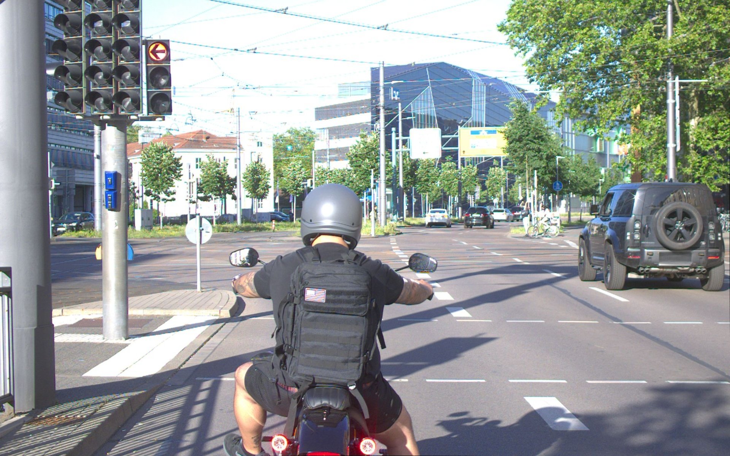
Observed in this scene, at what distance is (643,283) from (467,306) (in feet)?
13.6

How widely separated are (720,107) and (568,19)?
349 inches

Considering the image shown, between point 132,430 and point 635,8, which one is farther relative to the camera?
point 635,8

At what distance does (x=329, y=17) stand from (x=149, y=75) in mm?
18816

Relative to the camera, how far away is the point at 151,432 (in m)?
8.75

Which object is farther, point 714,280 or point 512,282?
point 512,282

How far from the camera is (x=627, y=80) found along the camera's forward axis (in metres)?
65.0

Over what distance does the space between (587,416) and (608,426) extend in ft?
1.13

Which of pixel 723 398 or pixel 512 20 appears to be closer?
pixel 723 398

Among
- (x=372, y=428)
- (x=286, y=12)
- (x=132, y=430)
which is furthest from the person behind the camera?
(x=286, y=12)

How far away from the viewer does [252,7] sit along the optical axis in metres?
25.9

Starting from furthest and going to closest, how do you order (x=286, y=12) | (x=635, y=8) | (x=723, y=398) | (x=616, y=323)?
(x=635, y=8) → (x=286, y=12) → (x=616, y=323) → (x=723, y=398)

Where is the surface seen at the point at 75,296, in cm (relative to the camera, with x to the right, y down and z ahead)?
(-470, 119, 2131)

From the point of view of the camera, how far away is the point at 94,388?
1033 cm

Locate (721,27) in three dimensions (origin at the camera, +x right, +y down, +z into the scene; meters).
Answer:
(16.99, -9.22, 61.67)

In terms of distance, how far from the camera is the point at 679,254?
21.6m

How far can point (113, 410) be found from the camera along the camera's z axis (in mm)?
8891

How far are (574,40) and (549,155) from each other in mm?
7642

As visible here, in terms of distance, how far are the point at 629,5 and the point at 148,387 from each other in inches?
2109

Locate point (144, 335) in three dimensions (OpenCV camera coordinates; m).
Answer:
(-2.47, 1.26, 14.71)

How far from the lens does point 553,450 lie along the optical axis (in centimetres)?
827

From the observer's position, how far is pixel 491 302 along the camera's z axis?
2022 cm

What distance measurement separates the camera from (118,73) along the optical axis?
13696mm
